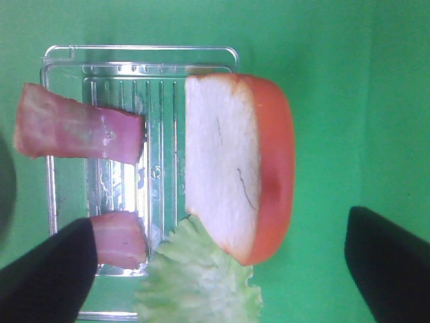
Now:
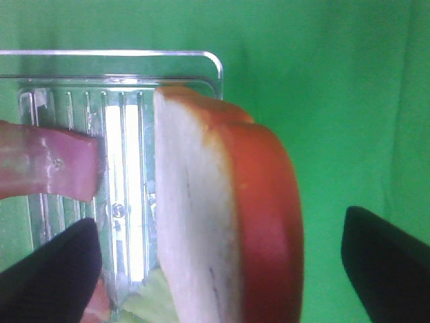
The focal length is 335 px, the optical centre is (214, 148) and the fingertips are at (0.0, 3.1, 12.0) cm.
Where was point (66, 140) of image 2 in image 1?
[119, 116]
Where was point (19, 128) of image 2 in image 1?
[84, 106]
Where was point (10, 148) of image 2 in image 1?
[77, 121]
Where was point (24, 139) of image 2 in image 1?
[87, 115]
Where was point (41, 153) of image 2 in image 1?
[98, 126]
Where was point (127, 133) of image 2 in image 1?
[164, 113]
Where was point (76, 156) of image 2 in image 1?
[126, 129]
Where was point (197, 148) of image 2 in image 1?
[227, 99]
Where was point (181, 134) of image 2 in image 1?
[213, 97]
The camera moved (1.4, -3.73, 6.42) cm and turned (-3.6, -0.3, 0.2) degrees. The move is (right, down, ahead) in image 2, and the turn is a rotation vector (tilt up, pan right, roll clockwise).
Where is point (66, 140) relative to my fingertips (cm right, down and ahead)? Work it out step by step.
In image 1: (119, 116)
Lens distortion: small
Without the rotation = (119, 116) rotated by (3.6, 0.3, -0.2) degrees = (120, 95)
Parallax in x = 120 - 66 = 54 px
Pixels from centre = 120 - 214 = -94 px
Depth = (focal length × move right - pixels from centre × move ahead) / parallax = (335 × 1.4 - (-94) × 6.42) / 54 = (469 - (-603.48)) / 54 = 1072.48 / 54 = 19.9 cm
Right of the camera = (x - centre x) × depth / focal length = (66 - 214) × 19.9 / 335 = -8.8 cm
Down from the camera = (y - centre y) × depth / focal length = (140 - 148) × 19.9 / 335 = -0.5 cm
Offset = (right, down, depth) - fingertips = (-8.8, -0.5, 19.9) - (0.0, 3.1, 12.0) = (-8.8, -3.6, 7.9) cm
Would closing now pinch that exact spot? no
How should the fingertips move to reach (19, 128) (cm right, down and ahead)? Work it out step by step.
In image 1: (84, 106)
Lens distortion: small
Without the rotation = (84, 106) rotated by (3.6, 0.3, -0.2) degrees = (85, 85)
Parallax in x = 85 - 19 = 66 px
Pixels from centre = 85 - 214 = -129 px
Depth = (focal length × move right - pixels from centre × move ahead) / parallax = (335 × 1.4 - (-129) × 6.42) / 66 = (469 - (-828.18)) / 66 = 1297.18 / 66 = 19.7 cm
Right of the camera ≈ -11.3 cm
Down from the camera ≈ -1.2 cm
Offset = (right, down, depth) - fingertips = (-11.3, -1.2, 19.7) - (0.0, 3.1, 12.0) = (-11.3, -4.3, 7.7) cm
Would closing now pinch that exact spot? no
